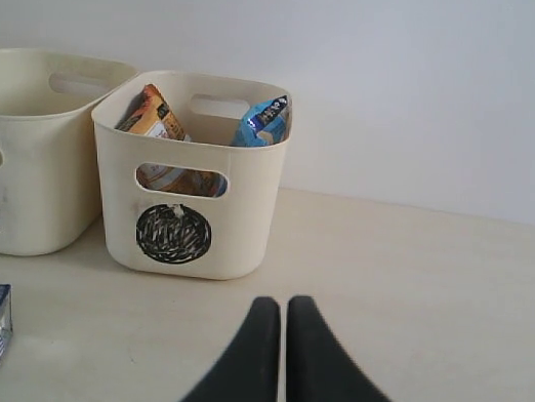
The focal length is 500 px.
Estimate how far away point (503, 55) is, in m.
0.603
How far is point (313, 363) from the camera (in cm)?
8.6
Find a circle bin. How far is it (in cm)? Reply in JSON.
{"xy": [222, 245], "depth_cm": 46.3}
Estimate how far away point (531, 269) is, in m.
0.590
